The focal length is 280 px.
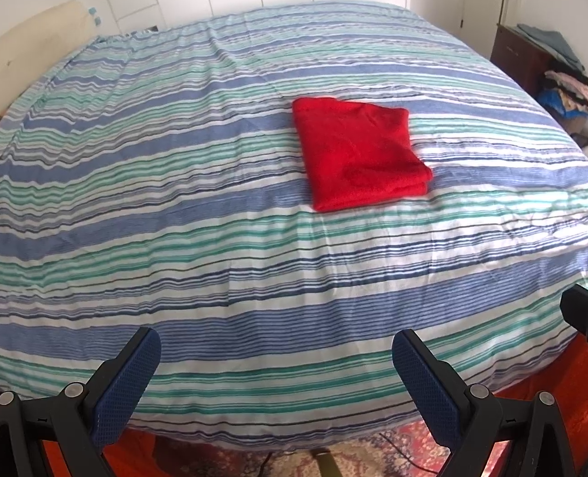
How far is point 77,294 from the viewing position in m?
0.329

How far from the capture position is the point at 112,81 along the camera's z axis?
0.735m

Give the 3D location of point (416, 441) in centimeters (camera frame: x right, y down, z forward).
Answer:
(33.3, 52.0, 53.7)

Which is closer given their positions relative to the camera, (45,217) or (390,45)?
(45,217)

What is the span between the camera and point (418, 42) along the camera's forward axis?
0.754 meters

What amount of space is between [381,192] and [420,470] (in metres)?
0.718

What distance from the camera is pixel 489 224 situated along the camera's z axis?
1.135 ft

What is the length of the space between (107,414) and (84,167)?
2.099 feet

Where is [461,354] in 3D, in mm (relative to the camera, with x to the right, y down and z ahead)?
(181, 120, 242)

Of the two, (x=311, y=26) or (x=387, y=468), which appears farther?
(x=311, y=26)

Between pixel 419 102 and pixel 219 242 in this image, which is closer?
pixel 219 242

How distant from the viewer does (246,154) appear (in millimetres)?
460

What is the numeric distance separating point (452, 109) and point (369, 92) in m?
0.192

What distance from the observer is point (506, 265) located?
1.004ft

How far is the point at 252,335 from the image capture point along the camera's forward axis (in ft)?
0.941

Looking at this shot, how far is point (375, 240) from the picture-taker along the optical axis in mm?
340

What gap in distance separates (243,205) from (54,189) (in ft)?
1.543

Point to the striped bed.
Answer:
[186,222]
